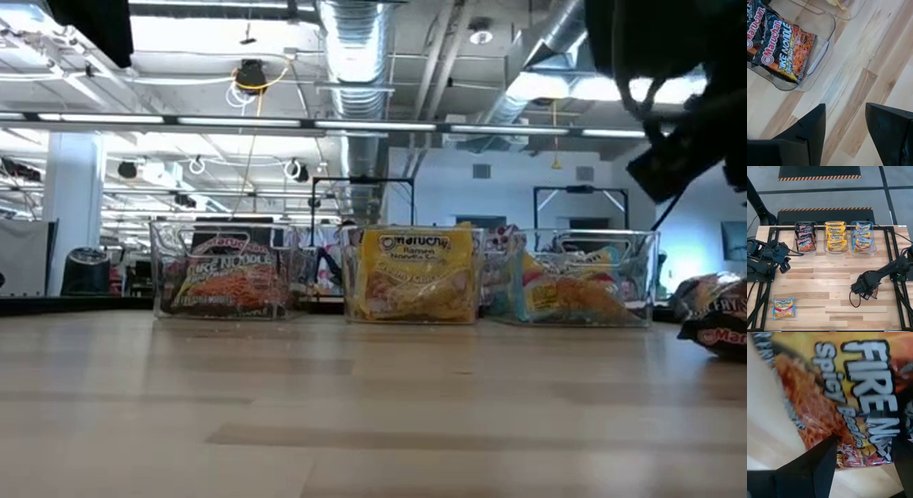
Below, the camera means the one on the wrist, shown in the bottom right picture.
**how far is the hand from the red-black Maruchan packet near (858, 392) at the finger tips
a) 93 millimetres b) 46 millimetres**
b)

